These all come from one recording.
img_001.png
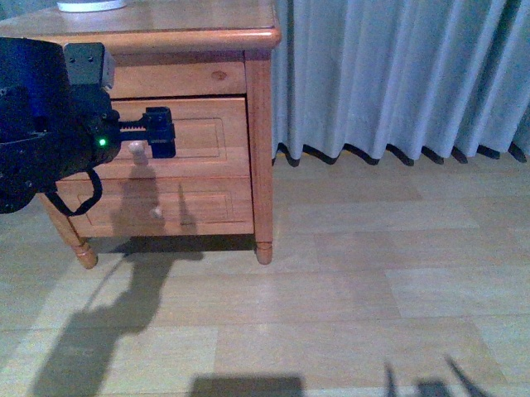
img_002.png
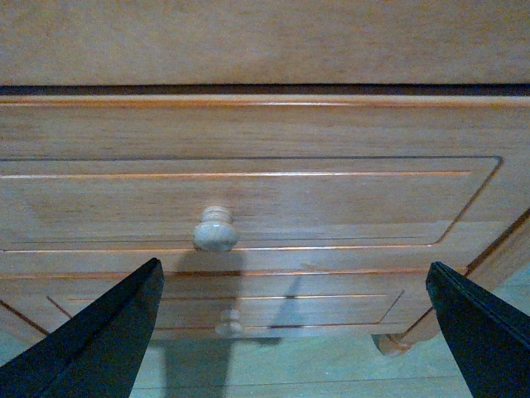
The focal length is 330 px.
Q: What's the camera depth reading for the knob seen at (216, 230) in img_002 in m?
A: 0.151 m.
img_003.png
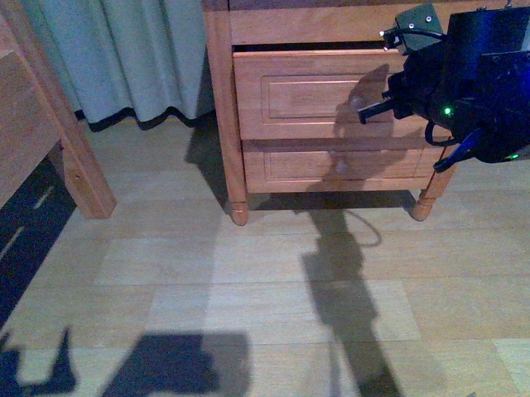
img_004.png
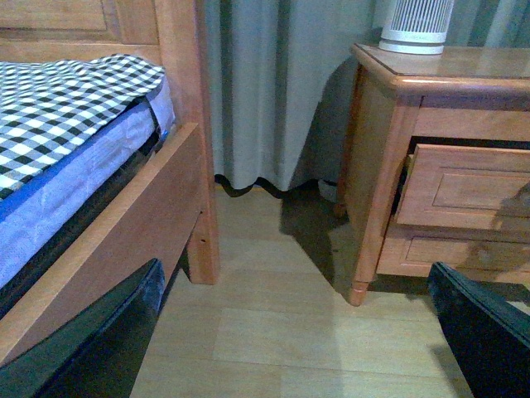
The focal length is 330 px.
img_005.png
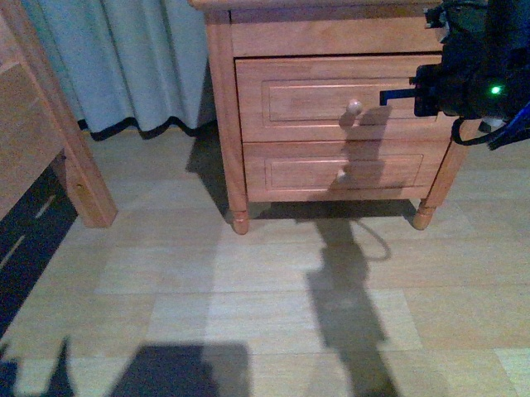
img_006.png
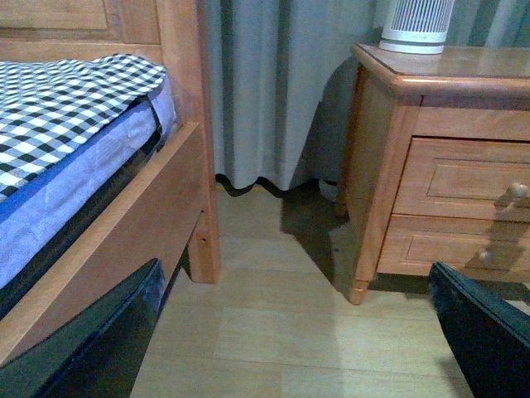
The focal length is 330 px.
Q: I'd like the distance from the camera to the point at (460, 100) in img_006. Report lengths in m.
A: 0.464 m.
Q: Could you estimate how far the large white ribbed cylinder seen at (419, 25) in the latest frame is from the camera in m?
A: 0.620 m.
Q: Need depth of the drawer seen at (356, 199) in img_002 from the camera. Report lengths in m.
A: 0.156 m.
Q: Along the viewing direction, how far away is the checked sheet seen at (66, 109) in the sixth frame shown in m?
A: 0.312 m.
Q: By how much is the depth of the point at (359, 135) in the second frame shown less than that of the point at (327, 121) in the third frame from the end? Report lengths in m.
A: 0.846 m.
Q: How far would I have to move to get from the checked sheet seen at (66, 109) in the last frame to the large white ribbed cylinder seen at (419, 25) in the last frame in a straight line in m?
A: 0.623 m.
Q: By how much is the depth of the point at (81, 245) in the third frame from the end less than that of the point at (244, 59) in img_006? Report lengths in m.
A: 0.580 m.
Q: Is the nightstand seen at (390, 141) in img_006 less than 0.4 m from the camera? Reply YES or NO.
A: NO.
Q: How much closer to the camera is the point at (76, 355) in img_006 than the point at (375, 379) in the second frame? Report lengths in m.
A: 0.338 m.
